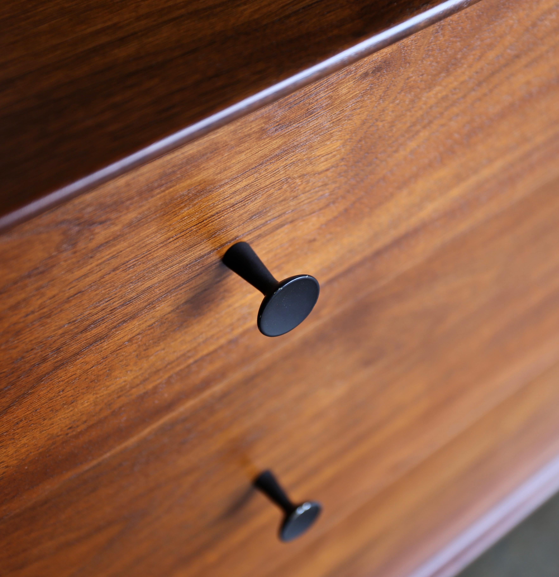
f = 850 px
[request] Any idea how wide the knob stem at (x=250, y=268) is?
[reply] 0.9 centimeters
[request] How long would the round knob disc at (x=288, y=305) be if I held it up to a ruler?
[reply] 2.8 centimeters
